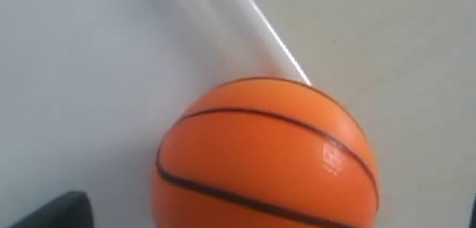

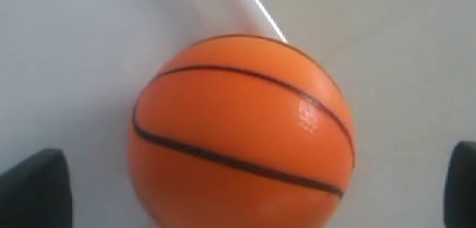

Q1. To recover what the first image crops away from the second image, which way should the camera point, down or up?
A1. Down.

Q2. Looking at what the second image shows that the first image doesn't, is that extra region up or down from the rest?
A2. Down.

